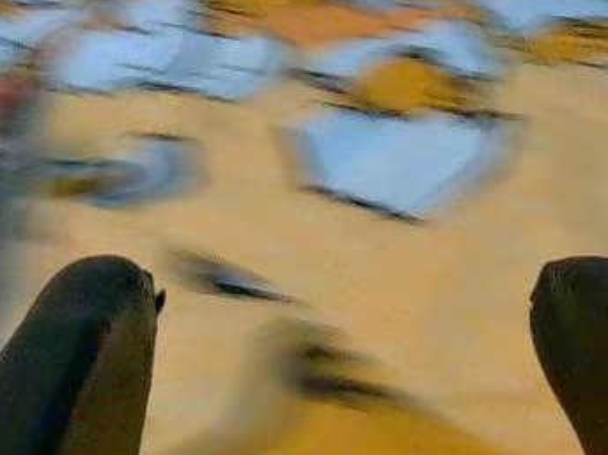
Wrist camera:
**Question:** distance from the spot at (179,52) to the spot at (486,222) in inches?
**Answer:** 11.2 inches

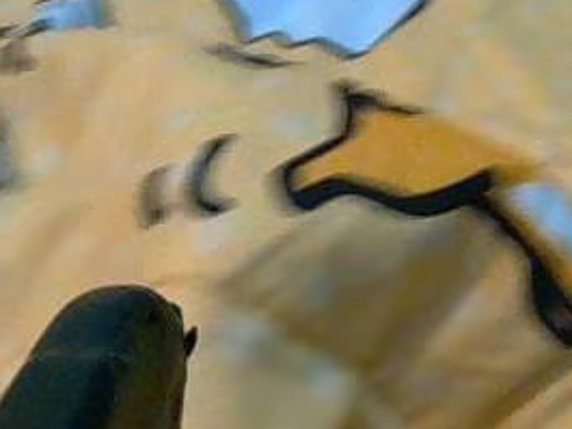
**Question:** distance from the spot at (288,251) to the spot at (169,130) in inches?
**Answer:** 2.2 inches

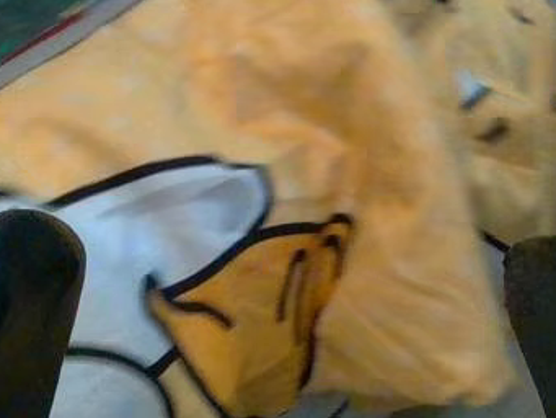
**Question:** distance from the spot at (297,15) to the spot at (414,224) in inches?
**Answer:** 5.1 inches

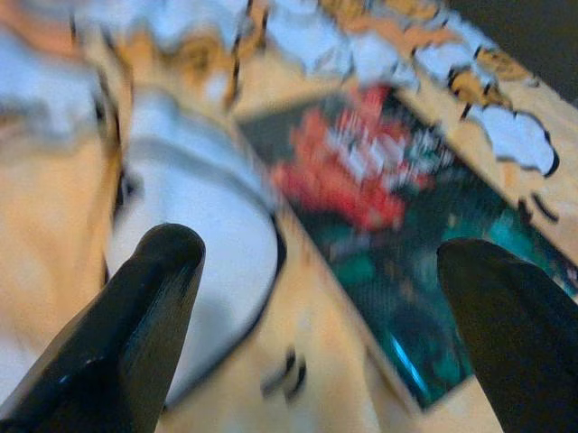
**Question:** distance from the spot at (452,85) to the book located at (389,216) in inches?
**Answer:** 11.2 inches

